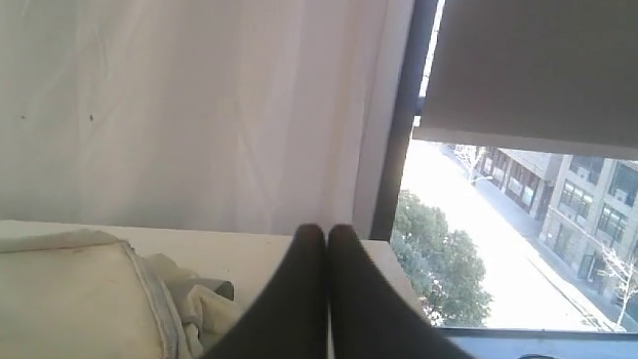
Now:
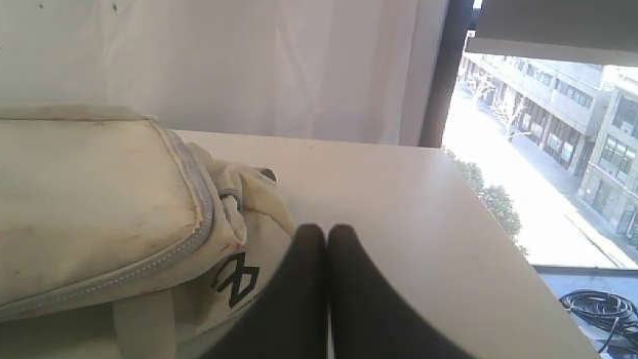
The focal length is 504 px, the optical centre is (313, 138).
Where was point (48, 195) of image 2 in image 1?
[37, 334]
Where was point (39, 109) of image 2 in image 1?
[25, 238]
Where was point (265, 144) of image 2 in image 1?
[226, 241]
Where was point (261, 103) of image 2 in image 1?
[224, 198]
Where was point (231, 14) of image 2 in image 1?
[199, 123]
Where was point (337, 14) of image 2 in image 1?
[294, 122]
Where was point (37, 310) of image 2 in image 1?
out of view
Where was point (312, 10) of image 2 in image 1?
[272, 119]
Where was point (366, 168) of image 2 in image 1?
hidden
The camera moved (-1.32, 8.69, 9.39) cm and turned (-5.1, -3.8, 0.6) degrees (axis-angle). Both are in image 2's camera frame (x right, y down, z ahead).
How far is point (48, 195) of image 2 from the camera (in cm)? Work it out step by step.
Match in image 1: (37, 334)
Lens distortion: small
Corrected for the turn = (37, 334) rotated by (5.1, 3.8, -0.6) degrees = (88, 281)
Shift in y = 281 − 195 = 86 px
Pixels from centre = 281 − 138 = 143 px
Depth = (focal length × move down − pixels from centre × move ahead) / shift = (504 × 8.69 − 143 × 9.39) / 86 = (4379.76 − 1342.77) / 86 = 3036.99 / 86 = 35.3 cm
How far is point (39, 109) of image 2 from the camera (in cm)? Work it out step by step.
Match in image 1: (25, 238)
Lens distortion: small
Corrected for the turn = (25, 238) rotated by (5.1, 3.8, -0.6) degrees = (72, 192)
Shift in y = 192 − 109 = 83 px
Pixels from centre = 192 − 138 = 54 px
Depth = (focal length × move down − pixels from centre × move ahead) / shift = (504 × 8.69 − 54 × 9.39) / 83 = (4379.76 − 507.06) / 83 = 3872.7 / 83 = 46.7 cm
